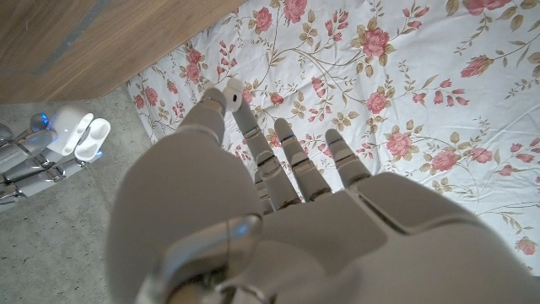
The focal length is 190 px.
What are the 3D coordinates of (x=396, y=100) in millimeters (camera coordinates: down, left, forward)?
(-125, -322, 461)

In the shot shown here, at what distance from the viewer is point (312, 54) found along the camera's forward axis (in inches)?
19.59

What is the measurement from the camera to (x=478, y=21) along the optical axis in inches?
14.63

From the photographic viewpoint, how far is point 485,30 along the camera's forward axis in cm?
37.2

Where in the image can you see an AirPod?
[229, 95]

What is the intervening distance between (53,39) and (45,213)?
0.495m

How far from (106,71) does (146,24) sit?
25.6 cm

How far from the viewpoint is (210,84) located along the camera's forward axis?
63.4 centimetres

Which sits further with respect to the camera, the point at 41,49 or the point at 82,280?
the point at 82,280

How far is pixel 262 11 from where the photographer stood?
1.646ft

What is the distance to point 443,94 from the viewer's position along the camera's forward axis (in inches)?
16.80

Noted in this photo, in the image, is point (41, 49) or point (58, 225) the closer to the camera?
point (41, 49)

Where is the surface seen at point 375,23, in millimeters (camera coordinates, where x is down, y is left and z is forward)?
(-278, -248, 427)

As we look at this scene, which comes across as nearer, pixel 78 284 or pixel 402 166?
pixel 402 166

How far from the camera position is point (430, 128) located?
45.6 cm

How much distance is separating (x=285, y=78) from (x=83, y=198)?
0.790 metres

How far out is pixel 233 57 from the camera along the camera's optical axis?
575 mm

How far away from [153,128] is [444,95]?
950 mm
